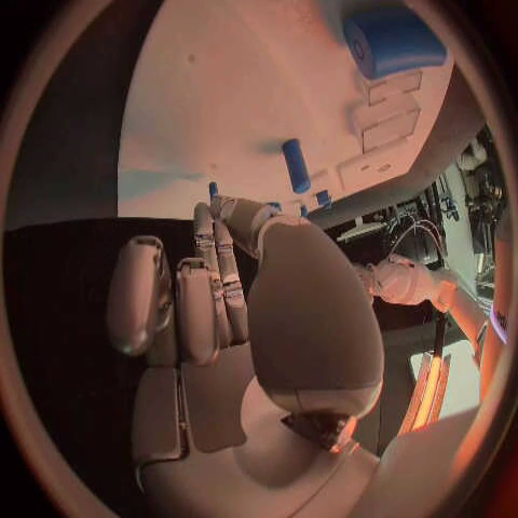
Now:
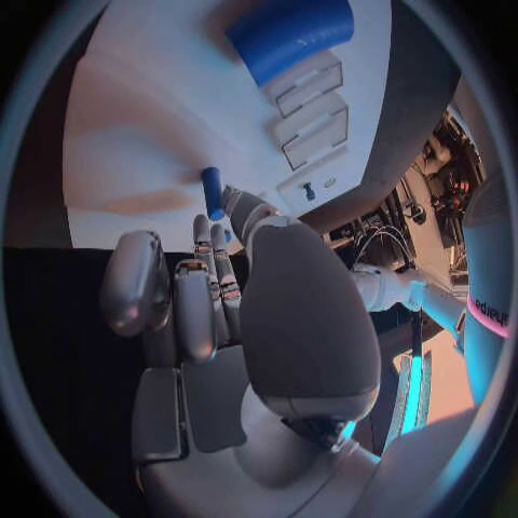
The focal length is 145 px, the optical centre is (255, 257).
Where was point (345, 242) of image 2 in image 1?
[377, 227]
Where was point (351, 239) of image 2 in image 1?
[383, 224]
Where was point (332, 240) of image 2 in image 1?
[364, 223]
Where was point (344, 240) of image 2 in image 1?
[377, 225]
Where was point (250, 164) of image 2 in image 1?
[325, 141]
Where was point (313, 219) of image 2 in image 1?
[358, 200]
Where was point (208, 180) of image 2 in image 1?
[293, 152]
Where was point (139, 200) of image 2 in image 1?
[209, 164]
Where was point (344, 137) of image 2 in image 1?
[411, 132]
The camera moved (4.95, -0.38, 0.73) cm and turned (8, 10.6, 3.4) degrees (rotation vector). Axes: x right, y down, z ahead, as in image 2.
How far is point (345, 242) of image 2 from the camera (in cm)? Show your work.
Same point in image 1: (377, 227)
Lens distortion: too large to triangulate
Estimated depth ≈ 142.1 cm
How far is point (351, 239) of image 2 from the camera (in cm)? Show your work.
Same point in image 1: (383, 224)
Lens distortion: too large to triangulate
Estimated depth ≈ 137.8 cm
